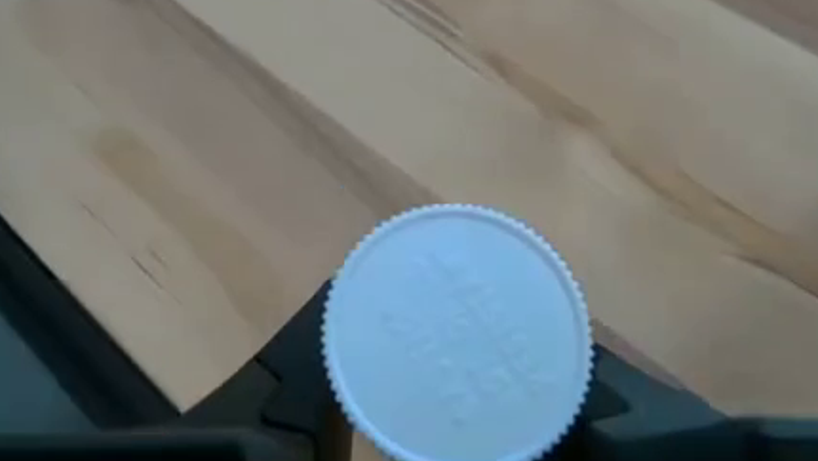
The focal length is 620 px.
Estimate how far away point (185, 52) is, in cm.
20.3
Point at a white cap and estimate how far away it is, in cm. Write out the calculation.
Position in the image: (455, 340)
Opposite edges: (322, 341), (592, 341)
Apparent span = 592 - 322 = 270 px
Actual span ≈ 2.7 cm
Distance = focal length * actual span / apparent span = 620 * 2.7 / 270 = 6.2 cm
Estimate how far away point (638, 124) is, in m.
0.163
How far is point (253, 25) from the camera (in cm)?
19.9
